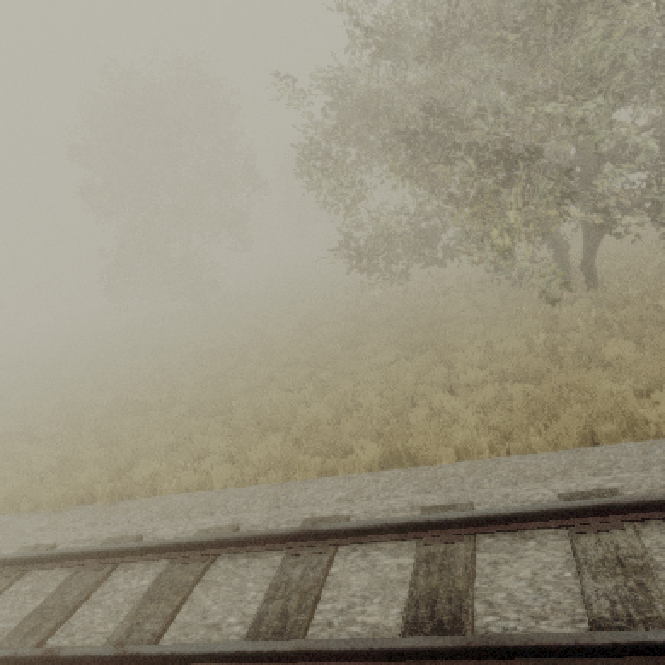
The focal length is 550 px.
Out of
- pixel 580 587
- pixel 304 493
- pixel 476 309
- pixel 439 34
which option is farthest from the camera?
pixel 476 309

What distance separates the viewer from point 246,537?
19.5 ft

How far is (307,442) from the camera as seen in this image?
9307mm

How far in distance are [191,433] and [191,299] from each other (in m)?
23.4

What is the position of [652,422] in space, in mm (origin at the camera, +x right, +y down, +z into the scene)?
(4230, 1186, 7146)

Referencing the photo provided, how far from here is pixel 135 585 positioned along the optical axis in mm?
6029

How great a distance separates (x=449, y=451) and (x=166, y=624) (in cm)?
405

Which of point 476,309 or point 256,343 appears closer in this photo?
point 476,309

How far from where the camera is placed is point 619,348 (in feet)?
29.5

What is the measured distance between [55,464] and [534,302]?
12269 mm

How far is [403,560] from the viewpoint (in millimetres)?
5208

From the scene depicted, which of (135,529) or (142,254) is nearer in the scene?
(135,529)

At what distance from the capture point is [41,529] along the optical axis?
851 cm

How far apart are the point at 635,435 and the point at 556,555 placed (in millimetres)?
3553

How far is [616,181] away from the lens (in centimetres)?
1173

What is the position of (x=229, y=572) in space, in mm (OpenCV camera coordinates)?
(-1083, 2520, 5803)

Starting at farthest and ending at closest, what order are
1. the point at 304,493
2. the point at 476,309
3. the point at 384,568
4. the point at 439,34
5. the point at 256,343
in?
1. the point at 256,343
2. the point at 476,309
3. the point at 439,34
4. the point at 304,493
5. the point at 384,568

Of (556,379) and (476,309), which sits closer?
(556,379)

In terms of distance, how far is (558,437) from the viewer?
7212 mm

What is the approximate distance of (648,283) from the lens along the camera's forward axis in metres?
12.3

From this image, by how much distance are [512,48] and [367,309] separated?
11.8 m

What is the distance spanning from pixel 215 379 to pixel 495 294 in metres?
8.82

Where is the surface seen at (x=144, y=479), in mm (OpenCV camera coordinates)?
(-3245, 2544, 9520)
